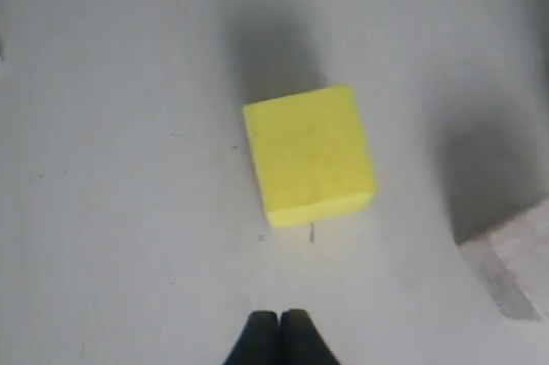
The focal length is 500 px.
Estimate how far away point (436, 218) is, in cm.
31.8
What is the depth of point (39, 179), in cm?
33.8
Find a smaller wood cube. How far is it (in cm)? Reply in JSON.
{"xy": [541, 253], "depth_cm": 26.2}
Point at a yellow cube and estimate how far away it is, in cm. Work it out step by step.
Position in the image: (309, 155)
Edge pixels: (256, 171), (367, 146)
Apparent size = √((367 - 256)² + (171 - 146)²) = 114 px
True size ≈ 6.0 cm
Depth = focal length · true size / apparent size = 500 · 6.0 / 114 = 26.3 cm
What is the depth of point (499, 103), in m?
0.33
